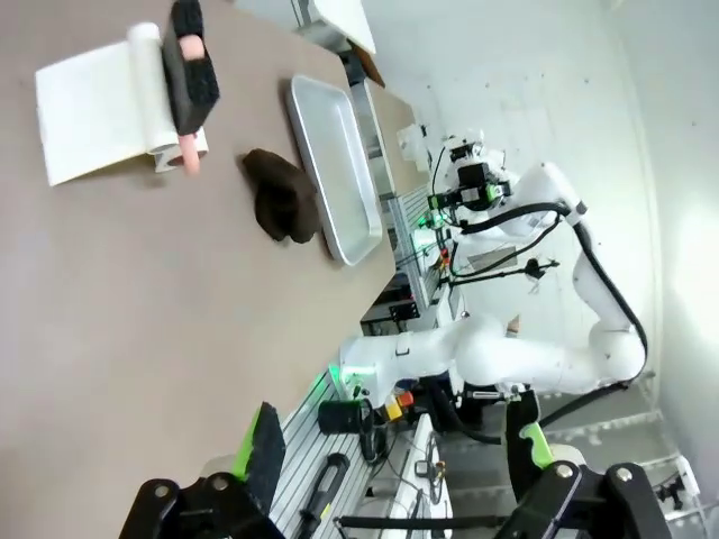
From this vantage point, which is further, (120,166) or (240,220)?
(240,220)

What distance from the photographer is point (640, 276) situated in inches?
124.71

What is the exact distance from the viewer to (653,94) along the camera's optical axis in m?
2.386

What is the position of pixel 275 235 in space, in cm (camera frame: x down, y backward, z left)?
(-5.4, -54.3, 11.4)

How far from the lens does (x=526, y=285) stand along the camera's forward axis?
11.592ft

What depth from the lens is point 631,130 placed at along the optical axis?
2.816 meters

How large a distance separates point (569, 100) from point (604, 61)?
0.527m

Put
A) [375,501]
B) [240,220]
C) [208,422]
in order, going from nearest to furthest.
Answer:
1. [208,422]
2. [240,220]
3. [375,501]

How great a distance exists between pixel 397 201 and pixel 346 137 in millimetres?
1111

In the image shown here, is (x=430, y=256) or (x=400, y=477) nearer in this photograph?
(x=400, y=477)

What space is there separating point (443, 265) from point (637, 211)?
84.05 inches

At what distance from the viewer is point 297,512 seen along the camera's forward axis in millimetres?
681

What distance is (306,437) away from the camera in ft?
2.570

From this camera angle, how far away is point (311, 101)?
0.744m

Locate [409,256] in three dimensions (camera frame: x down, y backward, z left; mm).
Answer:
(-92, -2009, -247)

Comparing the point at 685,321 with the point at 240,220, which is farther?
the point at 685,321

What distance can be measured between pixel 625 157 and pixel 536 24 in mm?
1390

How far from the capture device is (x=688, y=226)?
7.885 ft

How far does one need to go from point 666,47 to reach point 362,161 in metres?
2.721

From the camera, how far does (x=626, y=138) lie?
2.858 m

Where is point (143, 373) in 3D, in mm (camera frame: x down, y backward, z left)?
(85, -310, 187)

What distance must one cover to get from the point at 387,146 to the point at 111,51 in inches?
73.02

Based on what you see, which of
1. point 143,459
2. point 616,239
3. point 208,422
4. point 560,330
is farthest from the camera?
point 560,330
